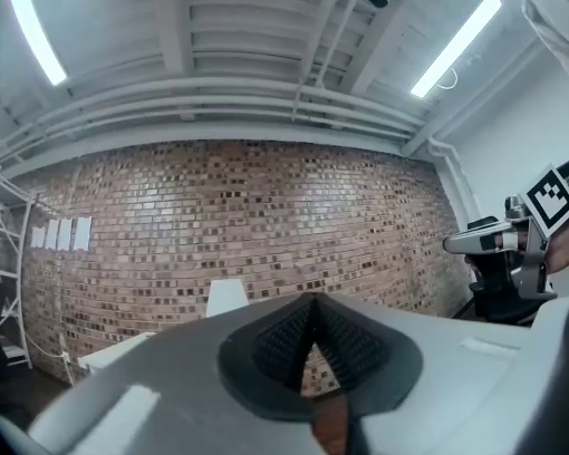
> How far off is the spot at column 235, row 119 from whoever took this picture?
I'd say 162.6 centimetres.
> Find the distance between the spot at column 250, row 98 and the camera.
I'd say 123.6 centimetres.
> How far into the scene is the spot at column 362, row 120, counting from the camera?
176.5 centimetres.
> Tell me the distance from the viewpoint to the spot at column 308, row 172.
Roughly 156.8 centimetres from the viewpoint.
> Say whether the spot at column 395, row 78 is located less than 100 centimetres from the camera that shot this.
no
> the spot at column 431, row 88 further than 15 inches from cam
yes
